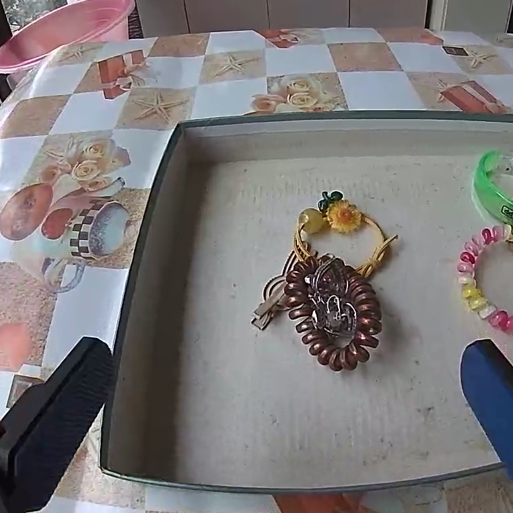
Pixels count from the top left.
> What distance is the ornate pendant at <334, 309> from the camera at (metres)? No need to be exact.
Around 0.18 m.
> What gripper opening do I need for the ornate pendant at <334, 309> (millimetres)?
Around 39 mm.
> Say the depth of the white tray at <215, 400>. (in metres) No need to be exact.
Around 0.17 m.
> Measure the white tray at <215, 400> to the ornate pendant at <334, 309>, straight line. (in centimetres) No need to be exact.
Around 7 cm.
